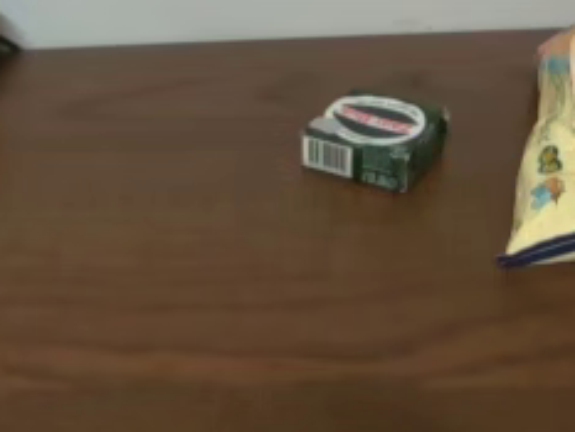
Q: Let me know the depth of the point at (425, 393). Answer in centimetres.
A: 32.6
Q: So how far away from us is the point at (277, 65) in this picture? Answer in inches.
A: 22.7
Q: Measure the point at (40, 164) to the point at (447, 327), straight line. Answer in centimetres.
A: 25.5
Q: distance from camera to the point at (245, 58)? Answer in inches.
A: 23.2
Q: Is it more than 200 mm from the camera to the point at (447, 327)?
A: Yes
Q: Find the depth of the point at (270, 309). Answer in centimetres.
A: 36.6
